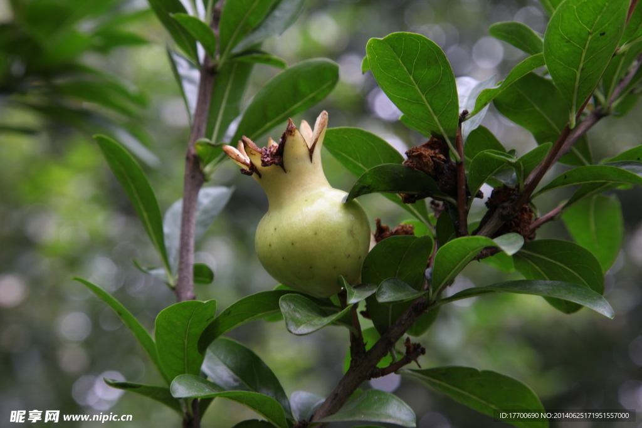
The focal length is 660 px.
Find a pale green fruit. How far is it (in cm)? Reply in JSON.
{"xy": [304, 213], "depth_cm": 23.2}
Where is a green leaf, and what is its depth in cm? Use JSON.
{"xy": [543, 291], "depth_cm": 22.5}
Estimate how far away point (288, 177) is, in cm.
24.3
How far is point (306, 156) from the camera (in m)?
0.25
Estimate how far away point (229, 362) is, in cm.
27.6
